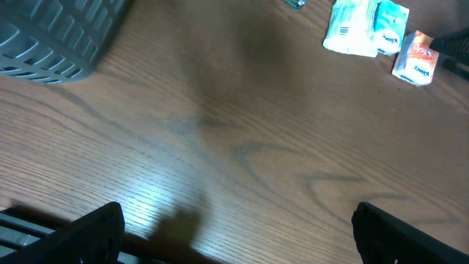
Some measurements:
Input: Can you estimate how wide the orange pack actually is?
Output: 5.7 centimetres
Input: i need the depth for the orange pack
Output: 37.3 centimetres
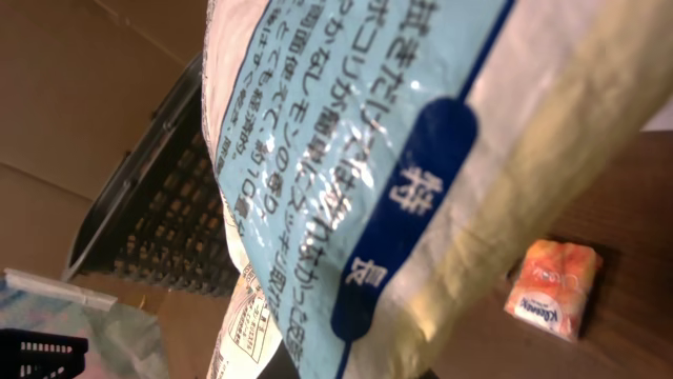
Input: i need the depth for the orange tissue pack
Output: 27.3 centimetres
